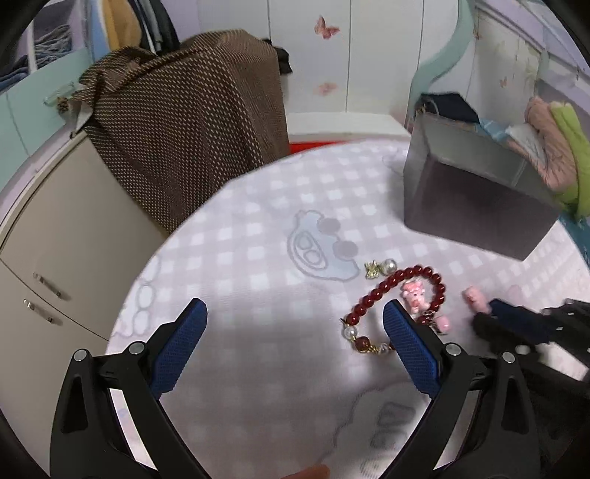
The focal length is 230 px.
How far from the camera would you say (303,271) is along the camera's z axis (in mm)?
150

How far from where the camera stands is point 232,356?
0.116m

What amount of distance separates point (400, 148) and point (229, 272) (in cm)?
24.1

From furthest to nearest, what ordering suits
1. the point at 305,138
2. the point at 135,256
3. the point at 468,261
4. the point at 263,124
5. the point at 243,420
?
the point at 305,138 → the point at 135,256 → the point at 263,124 → the point at 468,261 → the point at 243,420

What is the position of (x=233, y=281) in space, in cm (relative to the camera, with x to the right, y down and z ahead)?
(-4.1, 2.8, 14.8)

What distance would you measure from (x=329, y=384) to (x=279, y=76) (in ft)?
2.890

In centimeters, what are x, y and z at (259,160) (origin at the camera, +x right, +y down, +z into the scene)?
(-8.3, -18.7, 51.1)

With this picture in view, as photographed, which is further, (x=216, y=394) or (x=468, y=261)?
(x=468, y=261)

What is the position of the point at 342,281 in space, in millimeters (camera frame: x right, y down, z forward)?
(30, 27, 144)

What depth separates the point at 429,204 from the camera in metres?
0.142

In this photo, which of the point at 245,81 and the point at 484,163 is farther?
the point at 245,81

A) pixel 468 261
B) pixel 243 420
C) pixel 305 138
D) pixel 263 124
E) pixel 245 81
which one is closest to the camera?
pixel 243 420

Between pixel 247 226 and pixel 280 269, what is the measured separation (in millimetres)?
49

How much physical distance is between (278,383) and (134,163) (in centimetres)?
71.1

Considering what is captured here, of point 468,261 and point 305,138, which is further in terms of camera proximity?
point 305,138

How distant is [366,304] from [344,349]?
30mm

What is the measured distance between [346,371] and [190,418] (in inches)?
3.73

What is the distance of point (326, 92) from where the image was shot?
40.41 inches

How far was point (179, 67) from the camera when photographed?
0.334 metres

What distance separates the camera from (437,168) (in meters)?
0.119

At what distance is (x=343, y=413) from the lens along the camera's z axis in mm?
92

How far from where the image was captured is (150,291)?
5.66 inches

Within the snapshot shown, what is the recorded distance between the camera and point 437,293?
0.127 metres
